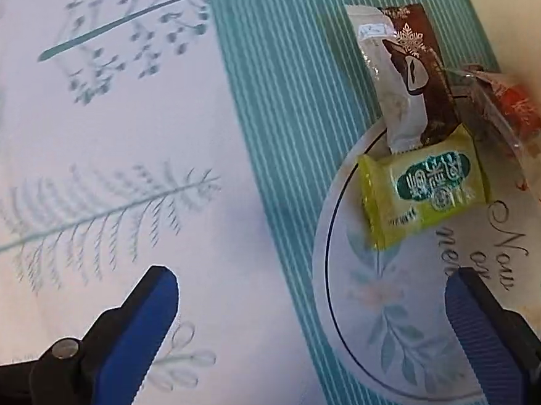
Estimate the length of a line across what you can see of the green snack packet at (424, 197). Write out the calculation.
Actual span ≈ 4.1 cm
Edge pixels: (411, 150), (433, 225)
Span in the image = √((433 − 411)² + (225 − 150)²) = 78 px
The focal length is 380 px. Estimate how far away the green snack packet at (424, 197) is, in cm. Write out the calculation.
Depth = focal length × actual span ÷ span in the image = 380 × 4.1 ÷ 78 = 20.0 cm
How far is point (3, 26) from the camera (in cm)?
17.3
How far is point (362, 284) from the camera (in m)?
0.199
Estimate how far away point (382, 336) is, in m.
0.199
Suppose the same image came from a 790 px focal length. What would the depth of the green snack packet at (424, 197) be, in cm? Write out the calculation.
Depth = focal length × actual span ÷ span in the image = 790 × 4.1 ÷ 78 = 41.5 cm
